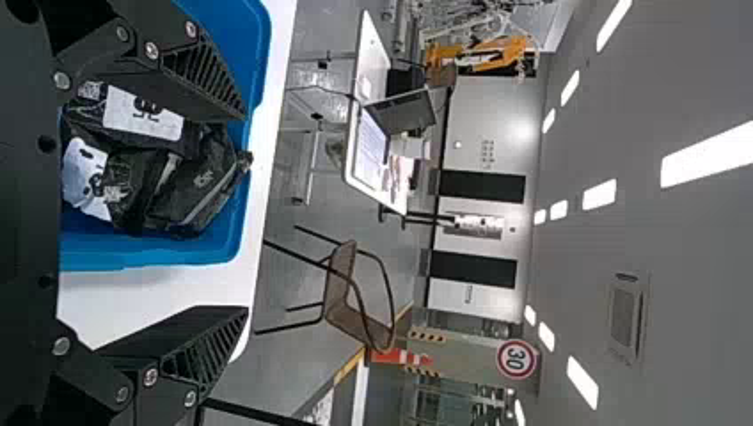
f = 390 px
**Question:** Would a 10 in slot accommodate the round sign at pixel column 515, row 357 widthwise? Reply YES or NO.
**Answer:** NO

